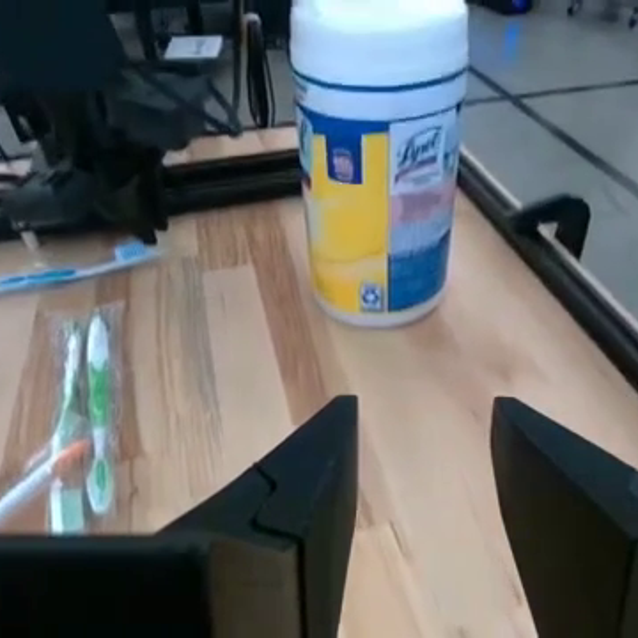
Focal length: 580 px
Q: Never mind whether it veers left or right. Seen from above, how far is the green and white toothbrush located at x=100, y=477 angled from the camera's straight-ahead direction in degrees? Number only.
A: 13
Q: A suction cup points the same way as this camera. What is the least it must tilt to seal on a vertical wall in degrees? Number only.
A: 41
